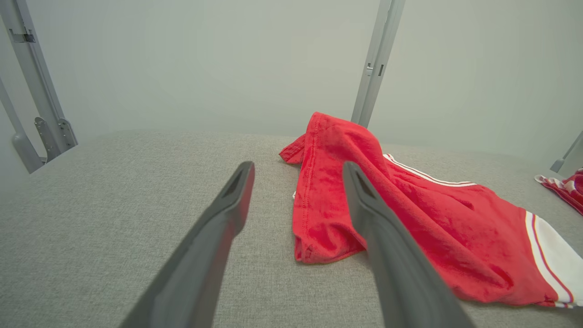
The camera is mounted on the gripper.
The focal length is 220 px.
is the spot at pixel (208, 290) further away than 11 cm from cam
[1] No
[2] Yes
1
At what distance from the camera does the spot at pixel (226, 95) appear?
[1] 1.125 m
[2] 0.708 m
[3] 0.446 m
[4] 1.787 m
2
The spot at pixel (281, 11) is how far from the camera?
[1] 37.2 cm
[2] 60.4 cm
2
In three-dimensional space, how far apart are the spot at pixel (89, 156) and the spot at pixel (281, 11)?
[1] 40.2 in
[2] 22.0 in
2
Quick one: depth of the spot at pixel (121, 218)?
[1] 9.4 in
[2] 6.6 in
1
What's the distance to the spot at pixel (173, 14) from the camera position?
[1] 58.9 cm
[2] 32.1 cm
1
